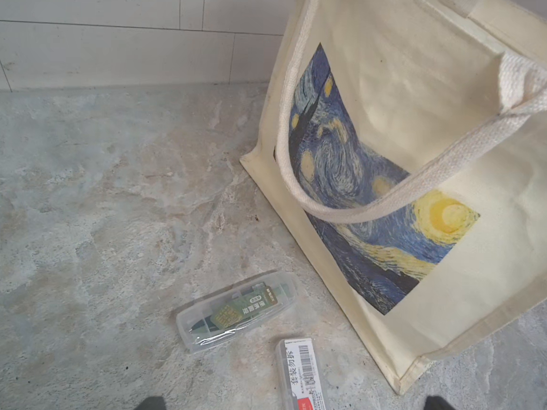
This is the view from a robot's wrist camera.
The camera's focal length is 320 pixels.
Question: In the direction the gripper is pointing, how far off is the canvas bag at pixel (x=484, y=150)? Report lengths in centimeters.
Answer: 10.7 centimeters

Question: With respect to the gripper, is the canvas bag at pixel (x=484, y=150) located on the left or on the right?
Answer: Right

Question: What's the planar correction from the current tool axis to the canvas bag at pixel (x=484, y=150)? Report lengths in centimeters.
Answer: 10.2 centimeters to the right and 4.4 centimeters up

